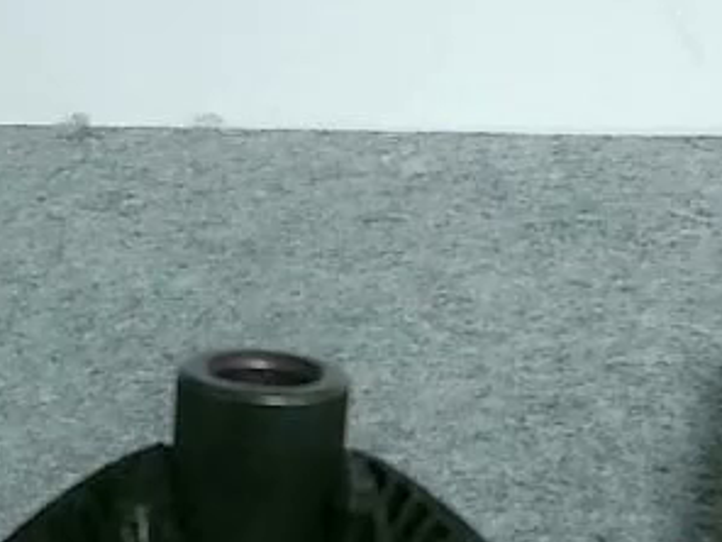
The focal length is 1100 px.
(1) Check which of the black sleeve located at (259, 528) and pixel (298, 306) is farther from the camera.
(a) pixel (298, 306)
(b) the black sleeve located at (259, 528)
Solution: (a)
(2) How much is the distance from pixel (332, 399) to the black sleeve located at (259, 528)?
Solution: 0.016 m
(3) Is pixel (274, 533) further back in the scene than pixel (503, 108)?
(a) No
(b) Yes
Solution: (a)
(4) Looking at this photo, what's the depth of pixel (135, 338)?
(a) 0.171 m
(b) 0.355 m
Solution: (b)
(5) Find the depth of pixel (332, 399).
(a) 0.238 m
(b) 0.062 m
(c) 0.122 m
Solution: (c)
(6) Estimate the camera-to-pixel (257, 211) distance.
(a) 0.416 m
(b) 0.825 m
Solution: (a)
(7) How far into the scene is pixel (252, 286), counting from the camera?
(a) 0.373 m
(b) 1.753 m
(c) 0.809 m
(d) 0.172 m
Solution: (a)
